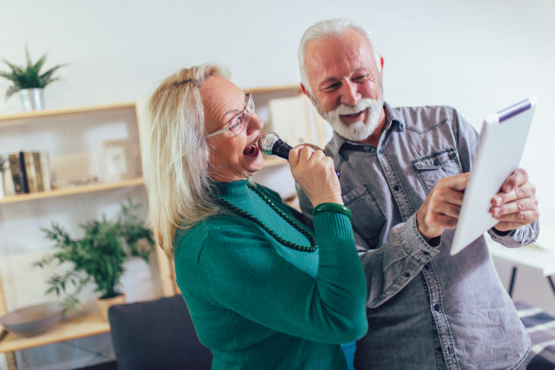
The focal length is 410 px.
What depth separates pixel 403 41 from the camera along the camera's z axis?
2.95 metres

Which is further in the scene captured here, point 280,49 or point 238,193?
point 280,49

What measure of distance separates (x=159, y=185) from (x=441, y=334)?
82cm

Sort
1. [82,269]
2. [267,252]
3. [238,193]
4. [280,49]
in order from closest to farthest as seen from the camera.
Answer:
[267,252]
[238,193]
[82,269]
[280,49]

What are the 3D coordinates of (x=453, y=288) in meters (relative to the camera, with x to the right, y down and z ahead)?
(0.47, 0.28, 1.09)

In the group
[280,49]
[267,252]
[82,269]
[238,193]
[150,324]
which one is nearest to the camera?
[267,252]

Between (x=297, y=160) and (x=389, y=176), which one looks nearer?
(x=297, y=160)

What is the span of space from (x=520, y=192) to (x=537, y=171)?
101 inches

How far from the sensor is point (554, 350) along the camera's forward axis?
1700mm

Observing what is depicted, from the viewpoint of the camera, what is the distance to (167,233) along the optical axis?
998mm

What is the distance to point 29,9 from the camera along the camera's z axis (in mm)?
2596

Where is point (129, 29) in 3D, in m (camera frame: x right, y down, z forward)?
(-0.97, -1.03, 2.70)

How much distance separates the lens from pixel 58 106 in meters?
2.67

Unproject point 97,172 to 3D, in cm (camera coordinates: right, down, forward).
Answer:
(-115, -8, 260)

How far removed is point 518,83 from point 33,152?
3.32 m

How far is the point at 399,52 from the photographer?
2953 mm

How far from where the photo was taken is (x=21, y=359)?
2686mm

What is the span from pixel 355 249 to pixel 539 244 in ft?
6.33

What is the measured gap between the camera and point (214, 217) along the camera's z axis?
3.02ft

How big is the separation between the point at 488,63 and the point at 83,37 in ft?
9.27

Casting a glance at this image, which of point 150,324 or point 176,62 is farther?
point 176,62

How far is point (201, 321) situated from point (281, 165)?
2.02 m

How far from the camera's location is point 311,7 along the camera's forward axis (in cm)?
288
